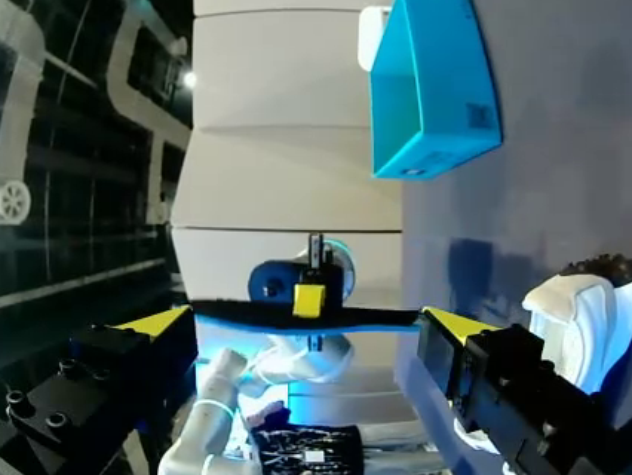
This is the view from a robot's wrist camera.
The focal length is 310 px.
Find the distance between point column 187, row 244 and point column 248, row 60. Answer in meters. No need to be exact. Reply in plain English. Answer: It comes to 1.2 metres.
Okay, point column 235, row 67 versus point column 80, row 36: which one's closer to the camera? Reply in plain English. Answer: It looks like point column 235, row 67 is nearer.
Determine whether point column 177, row 282 or point column 160, row 83 is closer to the camera. Reply in plain English. Answer: The closer one is point column 160, row 83.
Determine the additional camera distance of point column 248, row 60 over point column 552, row 368. Answer in meters. No need to be exact. Reply in plain English. Answer: Around 1.7 metres, I think.
How much distance separates the camera from point column 187, row 244, in meters? No need to be exact. Reply in plain English. Answer: It's about 1.8 metres away.
Give the 3D distance separating point column 80, row 36 and point column 160, row 83. Answer in meters. No need to be exact. Reply in plain English. Answer: Somewhere around 1.9 metres.
